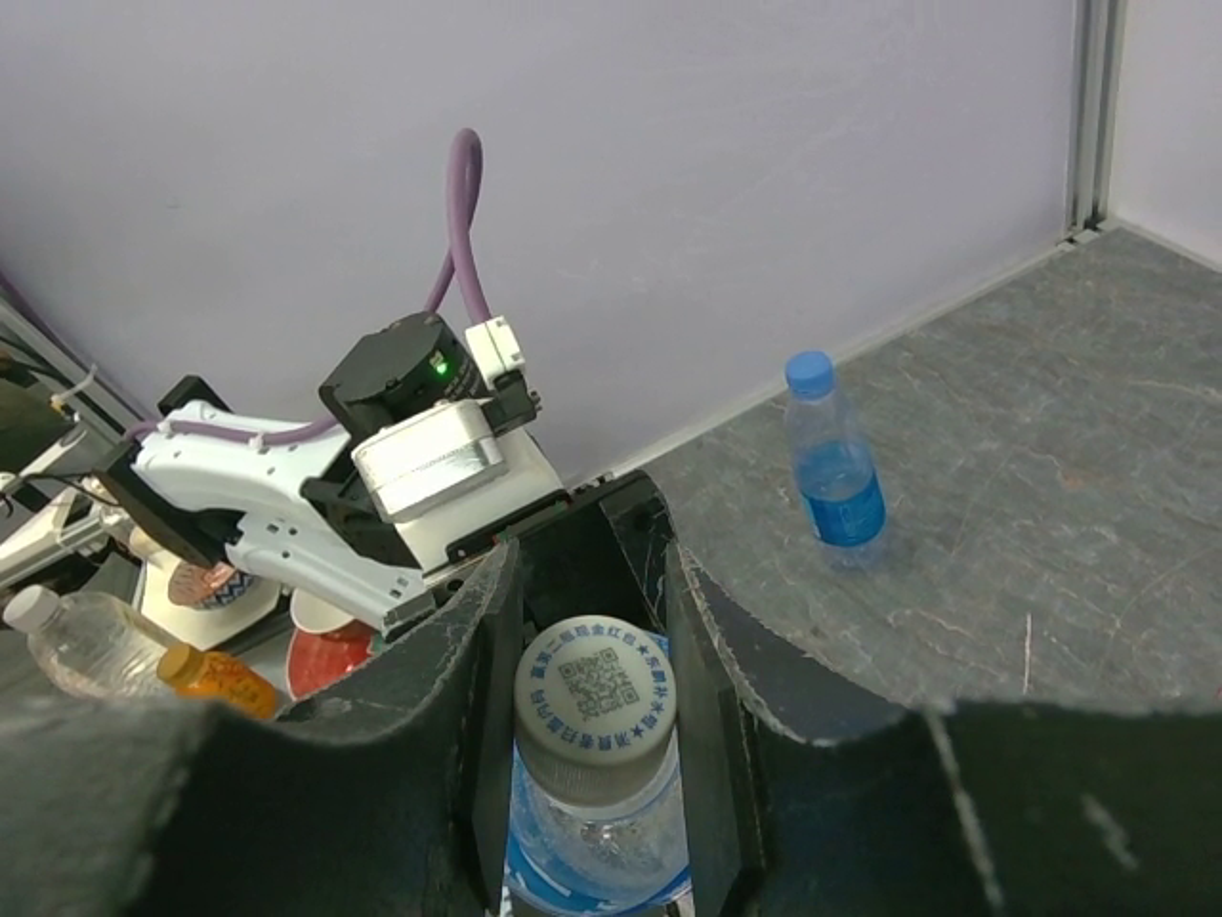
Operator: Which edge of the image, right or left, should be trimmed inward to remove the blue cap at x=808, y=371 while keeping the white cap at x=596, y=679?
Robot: Right.
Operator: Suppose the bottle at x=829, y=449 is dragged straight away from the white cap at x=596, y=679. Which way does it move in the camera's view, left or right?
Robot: Right.
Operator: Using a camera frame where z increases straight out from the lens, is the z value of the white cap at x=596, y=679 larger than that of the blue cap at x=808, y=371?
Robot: No.
